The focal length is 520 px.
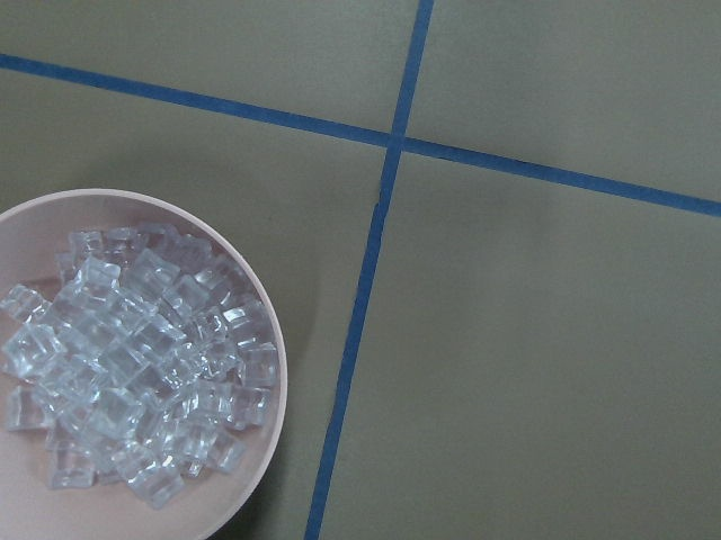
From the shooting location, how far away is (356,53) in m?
0.368

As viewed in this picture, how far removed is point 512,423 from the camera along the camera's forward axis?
1.206ft

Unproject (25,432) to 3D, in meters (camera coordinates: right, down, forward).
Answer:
(-0.210, 0.103, 0.324)

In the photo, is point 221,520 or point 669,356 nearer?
point 221,520

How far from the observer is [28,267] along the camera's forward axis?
1.034ft

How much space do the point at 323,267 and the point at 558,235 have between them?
0.167 metres

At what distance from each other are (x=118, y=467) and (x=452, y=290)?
0.243 meters

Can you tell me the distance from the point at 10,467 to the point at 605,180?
428 mm

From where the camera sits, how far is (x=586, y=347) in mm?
368

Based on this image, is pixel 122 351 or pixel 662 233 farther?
pixel 662 233

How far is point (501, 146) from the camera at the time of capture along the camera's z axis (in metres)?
0.368

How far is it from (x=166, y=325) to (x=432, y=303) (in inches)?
6.94

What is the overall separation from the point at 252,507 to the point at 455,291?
0.209 m

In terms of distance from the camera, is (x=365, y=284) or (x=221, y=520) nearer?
(x=221, y=520)

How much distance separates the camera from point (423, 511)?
367mm

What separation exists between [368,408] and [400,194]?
6.05 inches

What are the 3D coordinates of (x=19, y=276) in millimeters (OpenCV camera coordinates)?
(-208, 5, 315)

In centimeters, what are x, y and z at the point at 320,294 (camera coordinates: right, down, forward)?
(-2.9, 1.8, 36.8)

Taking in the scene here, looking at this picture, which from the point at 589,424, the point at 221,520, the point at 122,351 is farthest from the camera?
the point at 589,424

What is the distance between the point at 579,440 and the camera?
14.46 inches

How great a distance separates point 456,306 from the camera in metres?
0.368

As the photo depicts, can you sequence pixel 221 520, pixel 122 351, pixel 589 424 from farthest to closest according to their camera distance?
pixel 589 424, pixel 122 351, pixel 221 520

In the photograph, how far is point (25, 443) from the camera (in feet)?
1.056
